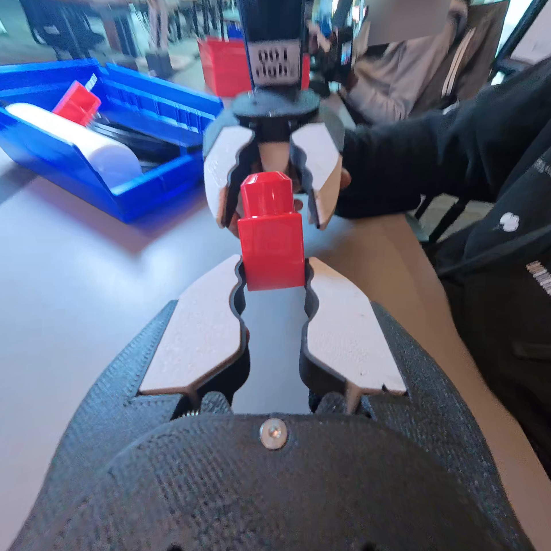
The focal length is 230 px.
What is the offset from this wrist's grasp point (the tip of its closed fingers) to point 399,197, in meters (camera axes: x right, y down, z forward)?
(0.194, -0.113, 0.218)

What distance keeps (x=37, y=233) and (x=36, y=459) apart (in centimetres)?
24.6

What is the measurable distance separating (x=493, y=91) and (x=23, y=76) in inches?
25.44

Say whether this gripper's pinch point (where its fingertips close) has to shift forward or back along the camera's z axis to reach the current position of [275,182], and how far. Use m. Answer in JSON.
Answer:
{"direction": "back", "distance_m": 0.034}

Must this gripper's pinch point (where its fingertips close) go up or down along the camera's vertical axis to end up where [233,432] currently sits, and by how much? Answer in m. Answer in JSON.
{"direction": "down", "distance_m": 0.043}

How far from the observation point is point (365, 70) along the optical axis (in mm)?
876

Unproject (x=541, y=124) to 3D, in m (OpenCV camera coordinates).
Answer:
(0.290, -0.165, 0.252)

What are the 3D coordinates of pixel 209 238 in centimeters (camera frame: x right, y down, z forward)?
(-8.4, -4.7, 29.8)

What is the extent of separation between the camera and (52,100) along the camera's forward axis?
14.89 inches

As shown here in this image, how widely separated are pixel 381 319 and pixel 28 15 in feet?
13.243

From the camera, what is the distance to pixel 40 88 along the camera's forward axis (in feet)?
1.188

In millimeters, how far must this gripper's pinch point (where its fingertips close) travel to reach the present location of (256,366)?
107

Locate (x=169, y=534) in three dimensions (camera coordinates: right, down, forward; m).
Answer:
(-0.017, 0.042, 0.038)

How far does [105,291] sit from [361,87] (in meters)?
1.020

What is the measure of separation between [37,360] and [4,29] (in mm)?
7175

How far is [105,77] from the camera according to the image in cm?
41.3

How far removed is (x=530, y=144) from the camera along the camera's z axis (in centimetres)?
26.0

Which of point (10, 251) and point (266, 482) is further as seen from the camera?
point (10, 251)

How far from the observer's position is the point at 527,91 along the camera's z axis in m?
0.254

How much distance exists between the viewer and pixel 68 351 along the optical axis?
7.66 inches

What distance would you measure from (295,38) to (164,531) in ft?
0.821

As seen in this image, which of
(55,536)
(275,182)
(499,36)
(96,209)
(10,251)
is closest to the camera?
(55,536)

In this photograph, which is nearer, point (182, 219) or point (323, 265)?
point (323, 265)

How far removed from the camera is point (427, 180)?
0.342 meters

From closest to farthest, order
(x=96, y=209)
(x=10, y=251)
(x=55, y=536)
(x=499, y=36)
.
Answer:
(x=55, y=536)
(x=10, y=251)
(x=96, y=209)
(x=499, y=36)

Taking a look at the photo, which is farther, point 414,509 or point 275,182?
point 275,182

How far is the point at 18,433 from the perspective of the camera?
0.519 feet
